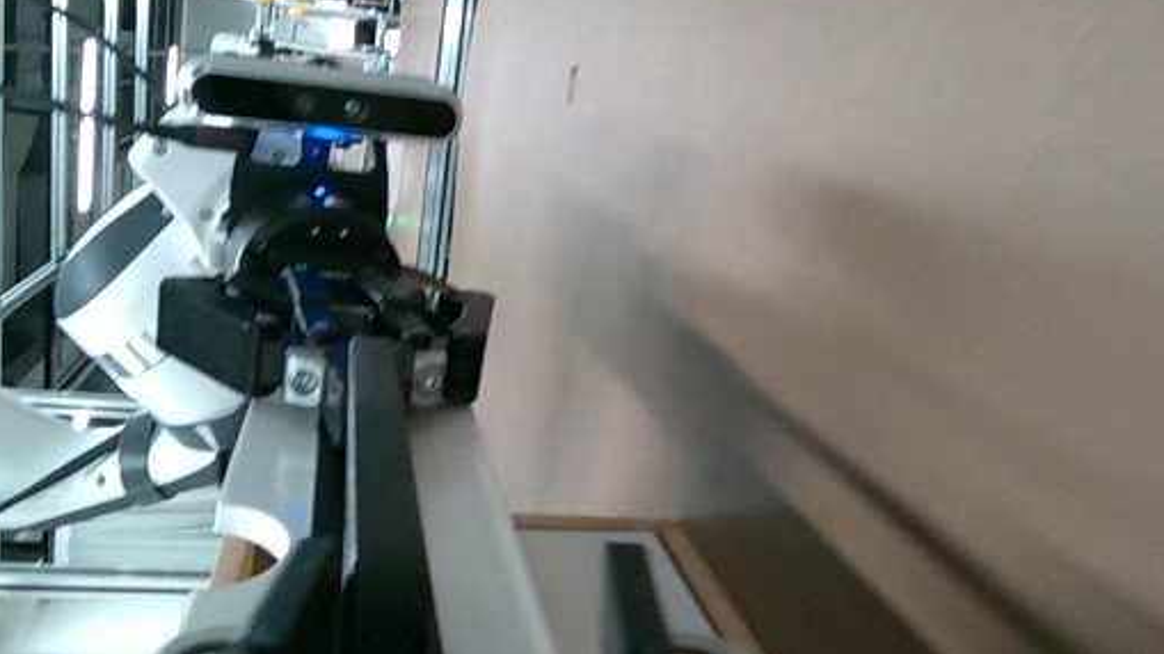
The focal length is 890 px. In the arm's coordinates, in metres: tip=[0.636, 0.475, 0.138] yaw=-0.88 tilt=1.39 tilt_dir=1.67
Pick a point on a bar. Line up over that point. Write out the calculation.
Bar: at (383, 515)
Spot straight below the gripper: (1087, 591)
Gap right in the image ~ 0.005 m, after correcting for the viewing angle (in raw pixels, the point is left of the landing spot)
Gap up in the image ~ 0.012 m
Image right, in the arm's axes = (cos(yaw), sin(yaw)) = (cos(-0.88), sin(-0.88)) = (0.637, -0.771)
Image up, in the arm's axes = (-sin(yaw), cos(yaw)) = (0.771, 0.637)
Move = gap right * image right + gap up * image up = 0.005 * (0.637, -0.771) + 0.012 * (0.771, 0.637) = (0.012, 0.004) m
Target = tip + move = (0.636, 0.475) + (0.012, 0.004) = (0.648, 0.479) m
Length of the move = sqrt(0.012**2 + 0.004**2) = 0.013 m
Already lined up (within 0.02 m)? 0.013 < 0.02, so yes
